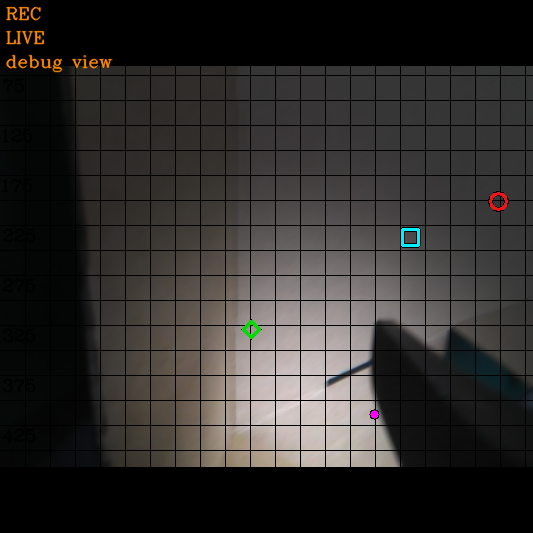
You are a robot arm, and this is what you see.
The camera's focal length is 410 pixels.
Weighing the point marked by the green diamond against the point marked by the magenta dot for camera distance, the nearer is the point marked by the green diamond.
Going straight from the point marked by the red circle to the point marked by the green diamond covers 22.4 centimeters.
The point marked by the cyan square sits 25.2 centimeters from the camera.
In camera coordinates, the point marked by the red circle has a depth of 30.7 centimeters.
